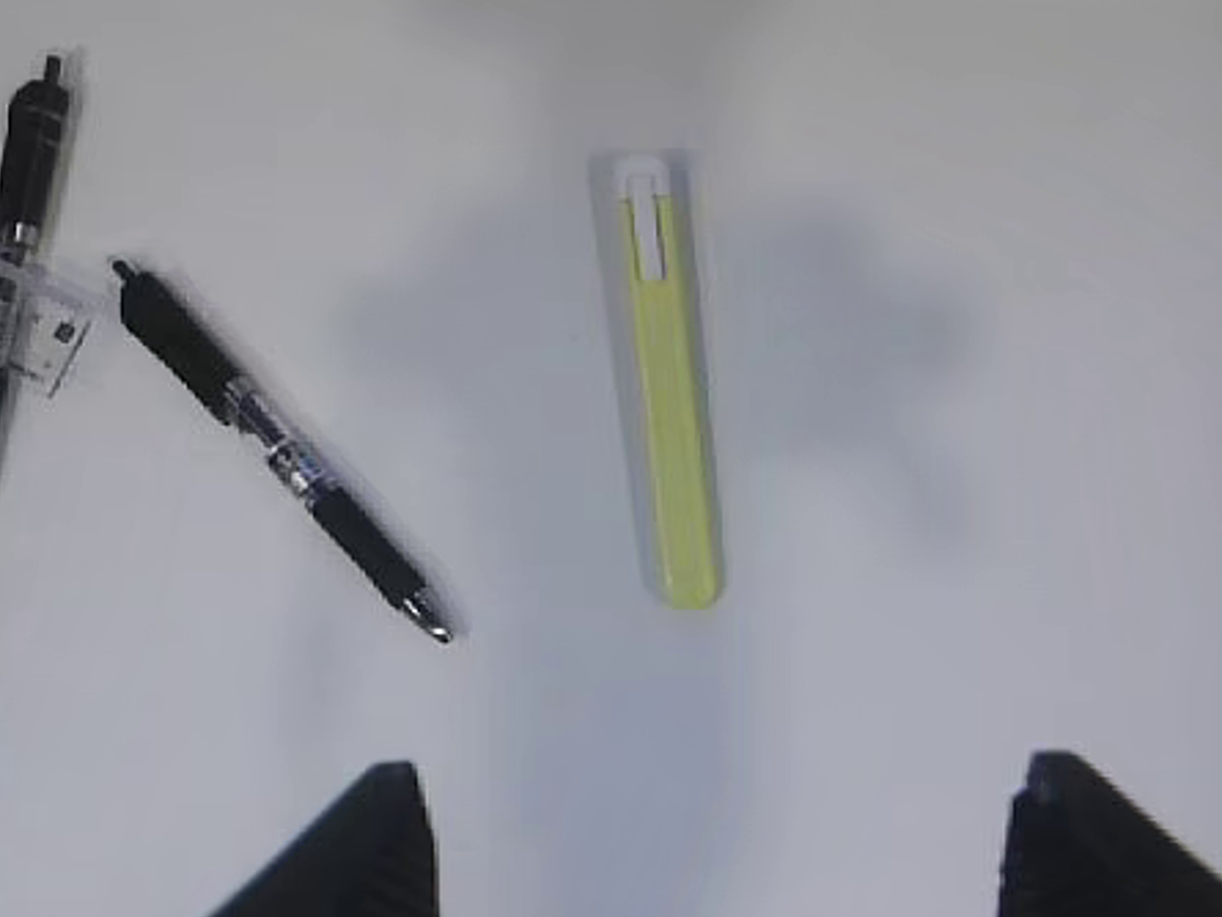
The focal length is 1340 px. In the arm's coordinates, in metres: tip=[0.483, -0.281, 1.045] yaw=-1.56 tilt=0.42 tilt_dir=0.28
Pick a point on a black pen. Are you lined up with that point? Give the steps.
Black pen: at (152, 311)
Spot straight below the gripper: (799, 581)
Gap right in the picture ≈ -0.186 m
Gap up in the picture ≈ 0.078 m
Picture right, in the arm's axes = (cos(yaw), sin(yaw)) = (cos(-1.56), sin(-1.56)) = (0.011, -1.000)
Picture up, in the arm's axes = (-sin(yaw), cos(yaw)) = (1.000, 0.011)
Move = gap right · picture right + gap up · picture up = -0.186 · (0.011, -1.000) + 0.078 · (1.000, 0.011) = (0.076, 0.187) m
Target = tip + move = (0.483, -0.281) + (0.076, 0.187) = (0.559, -0.094) m
Distance to move = √(0.076² + 0.187²) = 0.202 m
Lined up (within 0.02 m)? 0.202 ≥ 0.02, so no
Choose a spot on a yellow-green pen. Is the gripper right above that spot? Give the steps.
Yellow-green pen: at (665, 333)
Spot straight below the gripper: (799, 581)
Gap right in the picture ≈ -0.037 m
Gap up in the picture ≈ 0.069 m
Picture right, in the arm's axes = (cos(yaw), sin(yaw)) = (cos(-1.56), sin(-1.56)) = (0.011, -1.000)
Picture up, in the arm's axes = (-sin(yaw), cos(yaw)) = (1.000, 0.011)
Move = gap right · picture right + gap up · picture up = -0.037 · (0.011, -1.000) + 0.069 · (1.000, 0.011) = (0.069, 0.038) m
Target = tip + move = (0.483, -0.281) + (0.069, 0.038) = (0.552, -0.243) m
Distance to move = √(0.069² + 0.038²) = 0.079 m
Lined up (within 0.02 m)? 0.079 ≥ 0.02, so no
